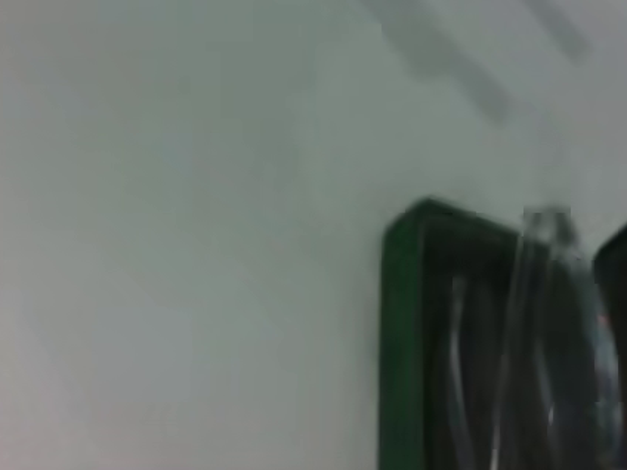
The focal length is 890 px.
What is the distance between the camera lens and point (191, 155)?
9.37 inches

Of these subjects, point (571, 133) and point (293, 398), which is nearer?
point (293, 398)

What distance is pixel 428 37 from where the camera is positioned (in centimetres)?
30.2

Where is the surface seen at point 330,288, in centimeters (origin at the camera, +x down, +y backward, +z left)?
(1.5, -24.5, -0.5)

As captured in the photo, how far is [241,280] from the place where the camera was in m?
0.232

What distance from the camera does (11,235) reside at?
0.206 metres

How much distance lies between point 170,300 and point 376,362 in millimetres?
62

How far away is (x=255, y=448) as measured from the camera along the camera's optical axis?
22.2 centimetres

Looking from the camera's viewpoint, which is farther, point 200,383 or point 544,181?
point 544,181

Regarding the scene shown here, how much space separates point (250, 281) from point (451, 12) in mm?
137

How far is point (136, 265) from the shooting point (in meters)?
0.219

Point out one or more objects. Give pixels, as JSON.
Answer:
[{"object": "case", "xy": [408, 396]}, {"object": "clear glasses", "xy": [553, 322]}]

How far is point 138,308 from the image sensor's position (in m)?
0.215

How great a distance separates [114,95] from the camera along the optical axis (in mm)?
233

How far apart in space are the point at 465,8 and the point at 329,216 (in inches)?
4.38

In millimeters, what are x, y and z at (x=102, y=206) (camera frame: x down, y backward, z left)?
(-7, -220, 52)
